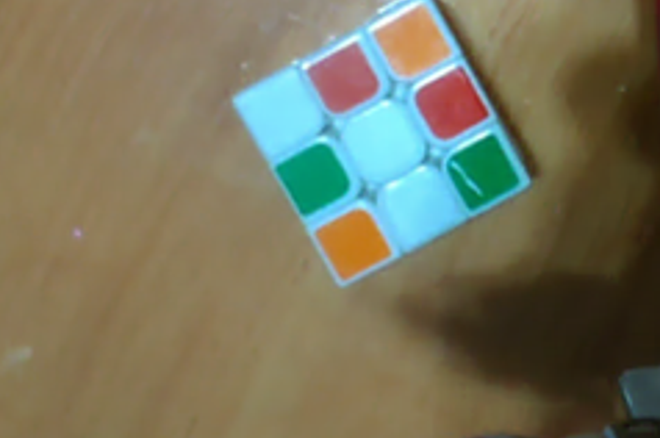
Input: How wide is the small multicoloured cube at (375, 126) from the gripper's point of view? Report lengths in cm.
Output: My estimate is 5.4 centimeters.
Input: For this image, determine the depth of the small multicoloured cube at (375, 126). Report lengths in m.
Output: Approximately 0.306 meters.
